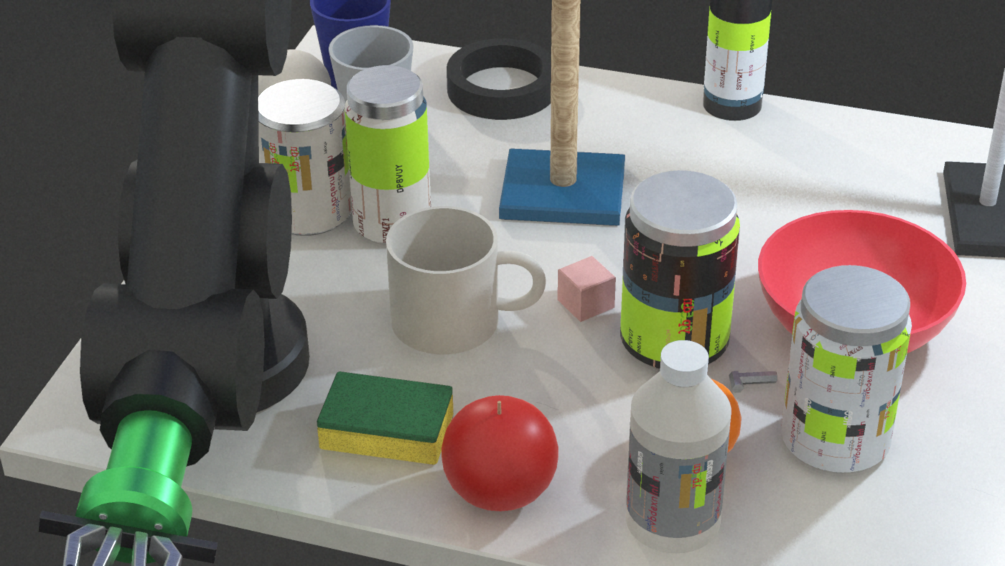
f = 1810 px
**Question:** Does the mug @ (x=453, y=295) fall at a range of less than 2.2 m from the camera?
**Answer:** Yes.

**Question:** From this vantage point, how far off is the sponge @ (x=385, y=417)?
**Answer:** 1.28 m.

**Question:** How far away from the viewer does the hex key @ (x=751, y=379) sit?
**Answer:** 1.34 m.

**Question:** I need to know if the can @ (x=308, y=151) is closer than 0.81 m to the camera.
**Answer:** No.

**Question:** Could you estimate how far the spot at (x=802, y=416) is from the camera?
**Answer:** 1.25 m.

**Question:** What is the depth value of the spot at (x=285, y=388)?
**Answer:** 1.33 m.

